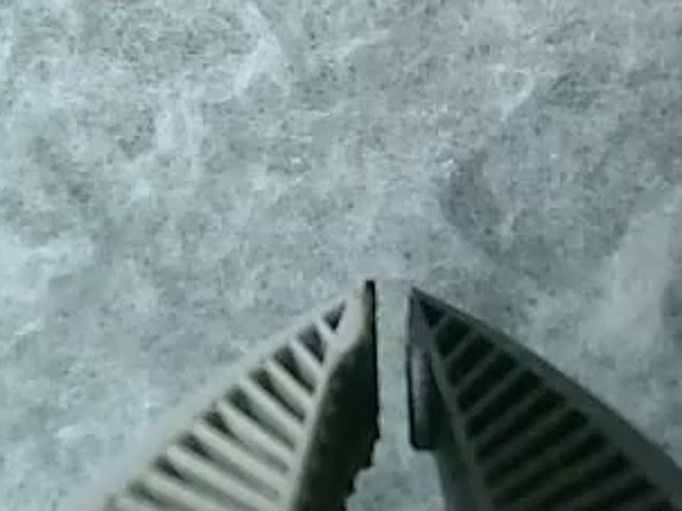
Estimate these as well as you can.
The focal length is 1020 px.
What's the distance from my viewpoint to the spot at (606, 28)?
16.2 cm
Can you tell me whether the spot at (570, 444) or the spot at (405, 132) is closer to the camera?
the spot at (570, 444)
Which sits closer to the camera, the spot at (373, 224) or the spot at (326, 421), in this frame?
the spot at (326, 421)
Can you measure the spot at (570, 444) to the spot at (405, 132)?
7.3 cm
Estimate the true distance between the spot at (80, 26) and the spot at (321, 73).
4.2 cm
Camera distance of the spot at (80, 26)?
17.7 cm
Find the distance between the spot at (321, 73) and the camera.
16.7 cm
